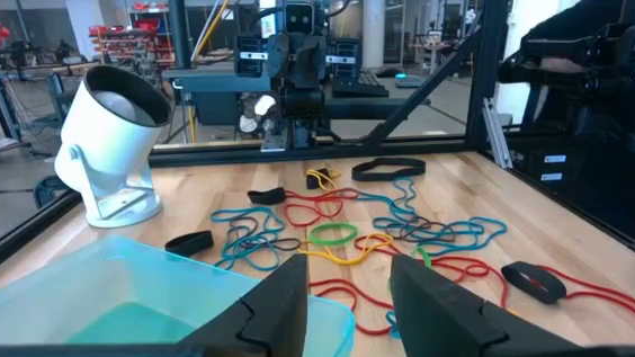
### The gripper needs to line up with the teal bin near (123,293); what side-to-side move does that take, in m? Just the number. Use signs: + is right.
-0.22

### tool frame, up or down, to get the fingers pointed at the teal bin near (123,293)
down

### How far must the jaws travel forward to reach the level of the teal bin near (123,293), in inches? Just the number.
9

